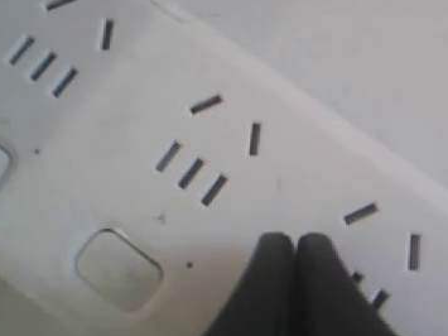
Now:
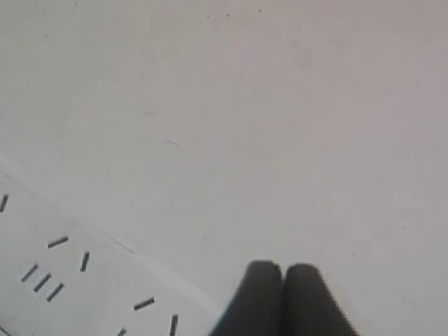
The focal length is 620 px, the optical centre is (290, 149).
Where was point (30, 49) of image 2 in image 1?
out of view
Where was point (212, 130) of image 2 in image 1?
out of view
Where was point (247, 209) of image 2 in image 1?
out of view
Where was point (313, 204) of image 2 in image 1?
out of view
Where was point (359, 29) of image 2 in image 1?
out of view
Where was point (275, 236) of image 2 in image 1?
out of view
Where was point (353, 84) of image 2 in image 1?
out of view
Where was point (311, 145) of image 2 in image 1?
out of view
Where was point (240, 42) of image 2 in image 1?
out of view
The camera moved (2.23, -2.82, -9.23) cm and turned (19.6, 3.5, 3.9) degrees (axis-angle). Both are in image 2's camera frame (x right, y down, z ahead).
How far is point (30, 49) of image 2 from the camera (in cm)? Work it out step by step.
In image 1: out of view, so can't triangulate
Depth by eye ~ 32.3 cm
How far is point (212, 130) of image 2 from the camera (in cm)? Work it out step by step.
In image 1: out of view, so can't triangulate
Depth by eye ~ 29.5 cm
